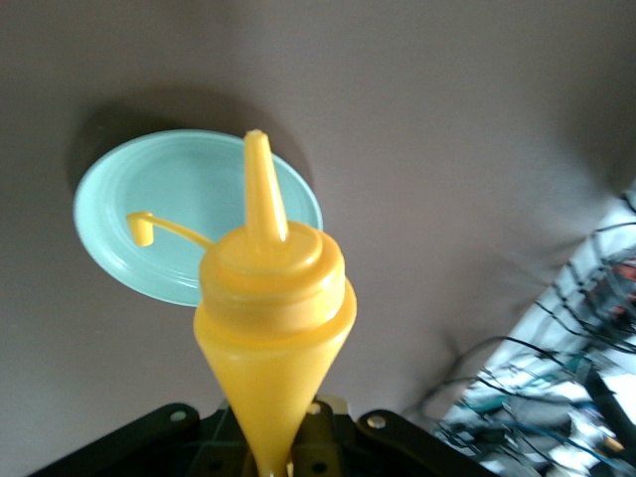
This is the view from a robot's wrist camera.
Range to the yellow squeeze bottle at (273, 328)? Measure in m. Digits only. 0.090
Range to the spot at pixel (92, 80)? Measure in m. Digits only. 0.254
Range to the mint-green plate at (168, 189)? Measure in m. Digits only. 0.315
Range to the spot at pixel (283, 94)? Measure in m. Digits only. 0.278
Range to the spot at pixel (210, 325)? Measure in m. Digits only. 0.095
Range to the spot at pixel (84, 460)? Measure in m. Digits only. 0.093
